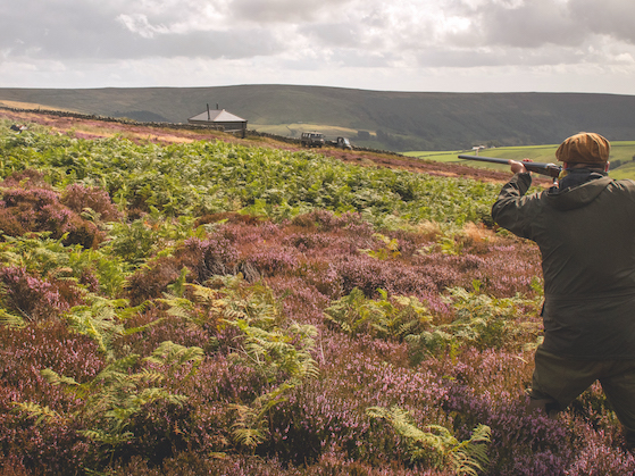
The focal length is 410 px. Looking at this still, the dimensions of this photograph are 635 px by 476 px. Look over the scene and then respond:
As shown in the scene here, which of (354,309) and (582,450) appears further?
(354,309)

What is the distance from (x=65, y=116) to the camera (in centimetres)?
5045

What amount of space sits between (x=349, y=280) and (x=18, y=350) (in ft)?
13.6

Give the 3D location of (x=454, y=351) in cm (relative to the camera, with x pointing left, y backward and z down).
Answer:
(-139, -419, 115)

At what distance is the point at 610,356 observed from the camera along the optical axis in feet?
9.90

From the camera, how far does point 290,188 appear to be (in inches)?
501

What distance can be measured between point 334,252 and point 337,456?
4851mm

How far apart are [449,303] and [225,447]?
12.0ft

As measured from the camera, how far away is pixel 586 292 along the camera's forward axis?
10.2ft

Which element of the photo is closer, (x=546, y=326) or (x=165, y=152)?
(x=546, y=326)

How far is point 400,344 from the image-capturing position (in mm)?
4412

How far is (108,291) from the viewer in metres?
5.00

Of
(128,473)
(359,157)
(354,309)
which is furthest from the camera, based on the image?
(359,157)

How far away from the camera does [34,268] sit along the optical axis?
4994 mm

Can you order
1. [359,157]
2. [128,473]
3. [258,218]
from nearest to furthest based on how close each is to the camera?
[128,473]
[258,218]
[359,157]

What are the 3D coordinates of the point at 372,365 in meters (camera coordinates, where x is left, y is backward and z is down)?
(-0.49, -3.72, 1.15)

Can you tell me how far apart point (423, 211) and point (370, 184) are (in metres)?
3.83

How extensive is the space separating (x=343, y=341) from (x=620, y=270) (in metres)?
2.39

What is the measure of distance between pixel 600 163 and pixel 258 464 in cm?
329

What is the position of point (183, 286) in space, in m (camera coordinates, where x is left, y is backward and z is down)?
(1.68, -5.11, 0.61)

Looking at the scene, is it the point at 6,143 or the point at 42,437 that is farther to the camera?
the point at 6,143

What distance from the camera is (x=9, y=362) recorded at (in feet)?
9.83

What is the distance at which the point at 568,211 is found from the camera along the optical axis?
316 centimetres
